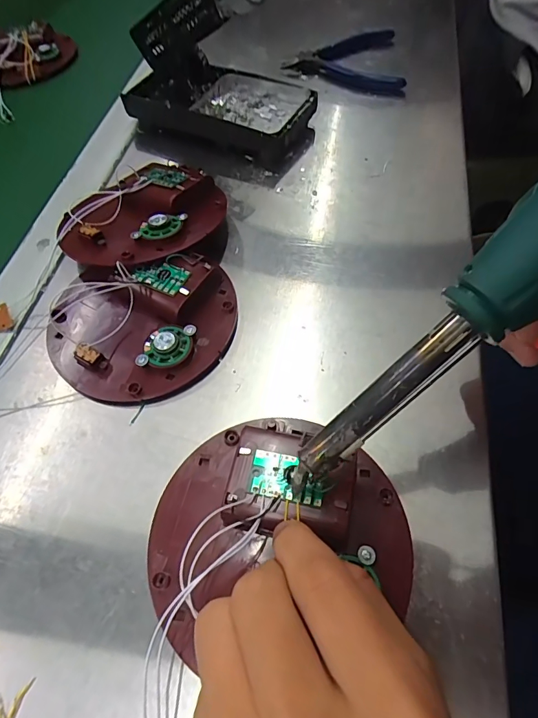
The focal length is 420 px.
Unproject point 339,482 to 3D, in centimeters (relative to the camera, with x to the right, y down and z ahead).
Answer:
(3.3, 5.8, 19.8)

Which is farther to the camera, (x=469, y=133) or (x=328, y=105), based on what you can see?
(x=469, y=133)

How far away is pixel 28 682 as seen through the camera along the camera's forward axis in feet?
0.597

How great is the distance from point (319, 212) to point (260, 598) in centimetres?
30.0

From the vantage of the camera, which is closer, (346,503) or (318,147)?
(346,503)

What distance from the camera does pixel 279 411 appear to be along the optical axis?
23.8 centimetres

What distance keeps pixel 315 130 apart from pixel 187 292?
23.4cm

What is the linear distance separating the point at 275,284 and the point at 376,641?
21.8cm

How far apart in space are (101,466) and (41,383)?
71 mm

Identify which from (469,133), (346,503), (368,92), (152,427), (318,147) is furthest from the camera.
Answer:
(469,133)

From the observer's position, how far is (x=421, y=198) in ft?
1.140

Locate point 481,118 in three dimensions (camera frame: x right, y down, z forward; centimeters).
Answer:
(34.2, -38.7, 67.8)

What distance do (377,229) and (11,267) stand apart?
295 mm

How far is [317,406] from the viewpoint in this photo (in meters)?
0.239

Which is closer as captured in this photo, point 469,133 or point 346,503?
point 346,503

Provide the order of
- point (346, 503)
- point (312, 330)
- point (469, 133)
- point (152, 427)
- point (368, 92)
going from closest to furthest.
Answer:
1. point (346, 503)
2. point (152, 427)
3. point (312, 330)
4. point (368, 92)
5. point (469, 133)

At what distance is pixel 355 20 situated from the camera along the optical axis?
0.521 metres

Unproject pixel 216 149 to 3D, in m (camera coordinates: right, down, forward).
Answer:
(-0.047, -0.189, 0.379)

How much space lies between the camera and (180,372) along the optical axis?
9.93 inches

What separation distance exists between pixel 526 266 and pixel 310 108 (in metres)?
0.310

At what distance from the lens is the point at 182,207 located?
293 millimetres

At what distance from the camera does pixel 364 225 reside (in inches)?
14.10

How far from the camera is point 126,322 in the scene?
0.878 ft
